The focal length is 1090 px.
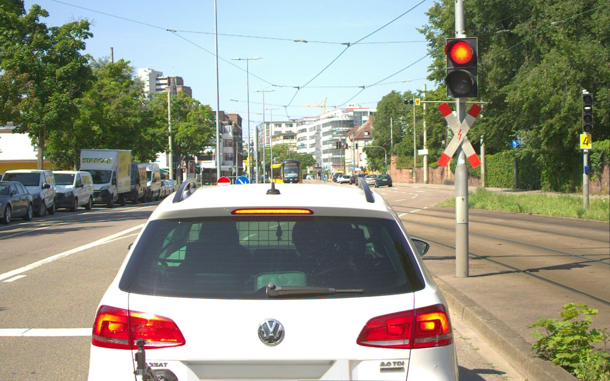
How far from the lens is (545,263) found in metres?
15.9

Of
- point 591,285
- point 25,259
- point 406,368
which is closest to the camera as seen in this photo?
point 406,368

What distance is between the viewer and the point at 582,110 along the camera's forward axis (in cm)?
5121

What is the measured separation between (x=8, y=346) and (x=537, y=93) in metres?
45.0

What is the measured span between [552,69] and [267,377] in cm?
5056

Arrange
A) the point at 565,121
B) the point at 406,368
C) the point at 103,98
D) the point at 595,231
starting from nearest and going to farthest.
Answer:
the point at 406,368
the point at 595,231
the point at 565,121
the point at 103,98

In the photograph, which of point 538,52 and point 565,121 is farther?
point 538,52

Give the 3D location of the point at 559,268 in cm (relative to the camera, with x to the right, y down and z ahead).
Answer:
(357, 113, 1515)

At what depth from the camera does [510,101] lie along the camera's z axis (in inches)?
2436

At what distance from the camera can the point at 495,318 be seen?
10.1 m

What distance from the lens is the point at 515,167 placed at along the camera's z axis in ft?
238

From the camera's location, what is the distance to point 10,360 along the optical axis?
8818mm

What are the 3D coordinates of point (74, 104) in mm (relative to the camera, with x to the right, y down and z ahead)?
(-11428, -4094, 54449)

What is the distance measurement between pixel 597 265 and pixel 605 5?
47040 millimetres

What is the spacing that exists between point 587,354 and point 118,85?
5983 cm

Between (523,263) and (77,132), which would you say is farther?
(77,132)

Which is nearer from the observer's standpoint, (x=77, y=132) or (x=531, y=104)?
(x=531, y=104)

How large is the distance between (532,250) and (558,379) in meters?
11.5

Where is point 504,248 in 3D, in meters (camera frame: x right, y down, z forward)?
(3.50, 1.07, 18.86)

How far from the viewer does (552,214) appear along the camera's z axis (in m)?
31.6

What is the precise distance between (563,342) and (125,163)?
52.7 m

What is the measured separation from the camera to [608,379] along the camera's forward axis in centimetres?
701

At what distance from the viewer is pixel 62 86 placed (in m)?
54.6
